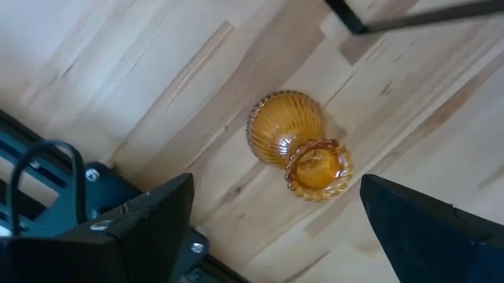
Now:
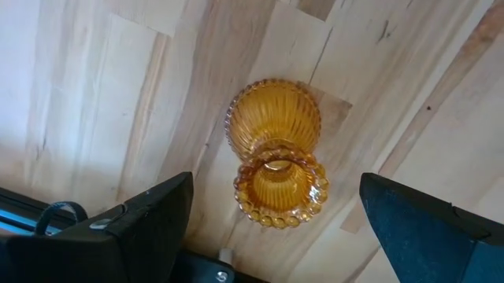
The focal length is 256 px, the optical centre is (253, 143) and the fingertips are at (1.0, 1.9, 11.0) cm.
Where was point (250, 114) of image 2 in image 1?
[277, 113]
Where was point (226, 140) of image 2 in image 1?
[244, 127]
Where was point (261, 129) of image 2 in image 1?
[288, 127]
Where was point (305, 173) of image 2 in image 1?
[335, 160]
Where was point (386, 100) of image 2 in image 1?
[371, 137]
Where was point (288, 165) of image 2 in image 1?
[322, 155]
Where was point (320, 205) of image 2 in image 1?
[347, 182]
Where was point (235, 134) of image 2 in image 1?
[257, 126]
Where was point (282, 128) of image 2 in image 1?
[306, 130]
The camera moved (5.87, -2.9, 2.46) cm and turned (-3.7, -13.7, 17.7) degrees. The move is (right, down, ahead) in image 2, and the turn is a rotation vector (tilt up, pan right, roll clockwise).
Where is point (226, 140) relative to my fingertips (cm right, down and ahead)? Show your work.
Same point in image 1: (244, 127)
Lens distortion: small
Corrected for the turn = (244, 127) rotated by (3.7, 13.7, -17.7) degrees = (298, 104)
Parallax in x = 298 − 226 = 72 px
Pixels from centre = 298 − 253 = 45 px
Depth = (focal length × move right − pixels from centre × move ahead) ÷ parallax = (256 × 5.87 − 45 × 2.46) ÷ 72 = (1502.72 − 110.7) ÷ 72 = 1392.02 ÷ 72 = 19.3 cm
Right of the camera = (x − centre x) × depth ÷ focal length = (226 − 253) × 19.3 ÷ 256 = -2.0 cm
Down from the camera = (y − centre y) × depth ÷ focal length = (140 − 143) × 19.3 ÷ 256 = -0.2 cm
Offset = (right, down, depth) − fingertips = (-2.0, -0.2, 19.3) − (1.0, 1.9, 11.0) = (-3.0, -2.1, 8.3) cm
Between the fingers? no
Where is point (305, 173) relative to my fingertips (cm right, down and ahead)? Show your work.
Same point in image 1: (335, 160)
Lens distortion: small
Corrected for the turn = (335, 160) rotated by (3.7, 13.7, -17.7) degrees = (408, 106)
Parallax in x = 408 − 305 = 103 px
Pixels from centre = 408 − 253 = 155 px
Depth = (focal length × move right − pixels from centre × move ahead) ÷ parallax = (256 × 5.87 − 155 × 2.46) ÷ 103 = (1502.72 − 381.3) ÷ 103 = 1121.42 ÷ 103 = 10.9 cm
Right of the camera = (x − centre x) × depth ÷ focal length = (305 − 253) × 10.9 ÷ 256 = 2.2 cm
Down from the camera = (y − centre y) × depth ÷ focal length = (173 − 143) × 10.9 ÷ 256 = 1.3 cm
Offset = (right, down, depth) − fingertips = (2.2, 1.3, 10.9) − (1.0, 1.9, 11.0) = (1.2, -0.6, -0.1) cm
Between the fingers? yes
